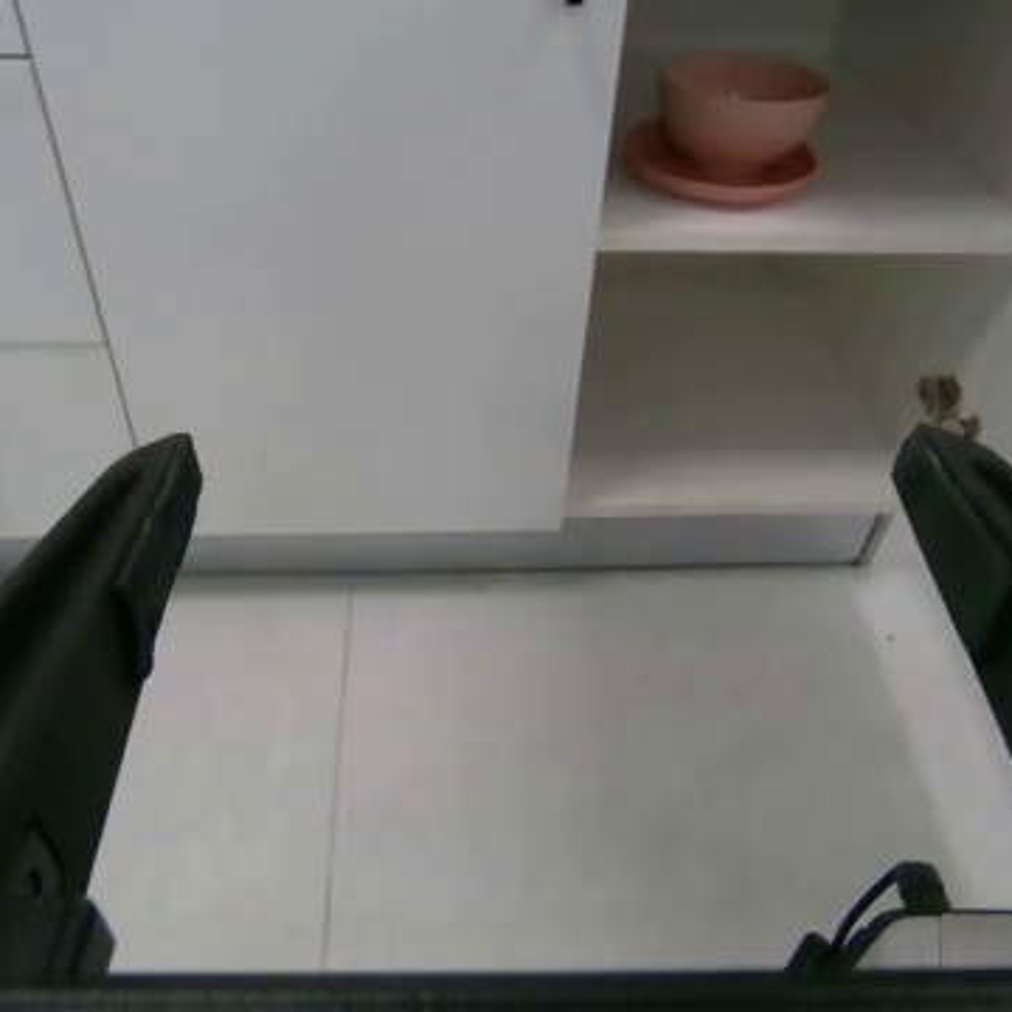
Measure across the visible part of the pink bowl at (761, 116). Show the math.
Actual size ≈ 13.0 cm
Endpoints: (662, 116), (819, 116)
Size in the image = 819 − 662 = 157 px
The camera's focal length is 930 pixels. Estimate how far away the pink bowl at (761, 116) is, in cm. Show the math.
Distance from the camera = focal length × actual size ÷ size in the image = 930 × 13.0 ÷ 157 = 77.0 cm
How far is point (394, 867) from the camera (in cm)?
75.5
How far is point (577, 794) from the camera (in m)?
0.81
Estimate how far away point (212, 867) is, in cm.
74.9
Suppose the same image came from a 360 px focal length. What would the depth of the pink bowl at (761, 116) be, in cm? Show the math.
Distance from the camera = focal length × actual size ÷ size in the image = 360 × 13.0 ÷ 157 = 29.8 cm
